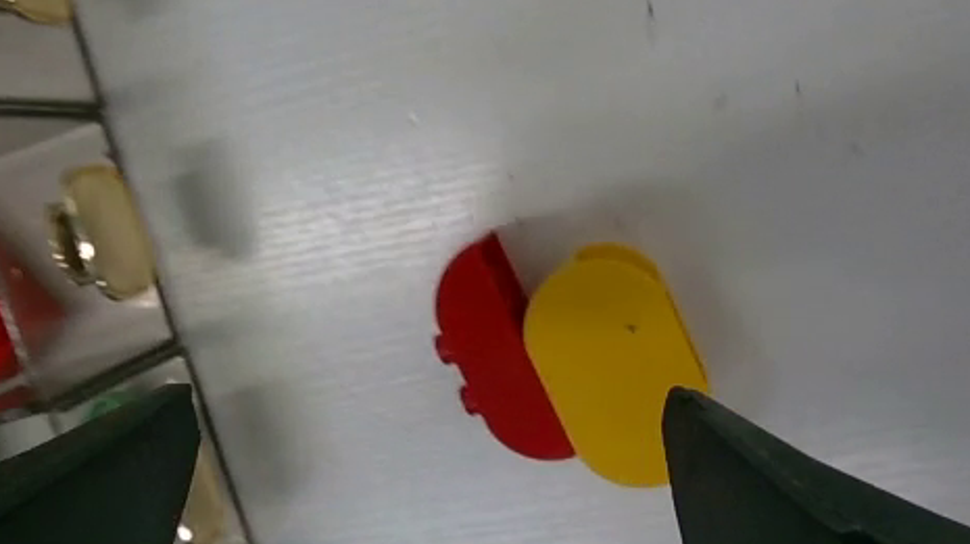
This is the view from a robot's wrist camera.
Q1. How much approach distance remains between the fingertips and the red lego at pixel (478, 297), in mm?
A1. Close to 59 mm.

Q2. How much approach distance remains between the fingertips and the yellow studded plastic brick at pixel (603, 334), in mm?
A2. Close to 47 mm.

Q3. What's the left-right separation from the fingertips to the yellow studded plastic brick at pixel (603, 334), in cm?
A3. Approximately 4.2 cm to the right.

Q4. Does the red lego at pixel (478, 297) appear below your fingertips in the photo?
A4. No.

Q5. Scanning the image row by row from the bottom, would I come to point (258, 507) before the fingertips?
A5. Yes.

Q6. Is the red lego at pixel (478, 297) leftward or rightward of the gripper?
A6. For the red lego at pixel (478, 297), it's right.

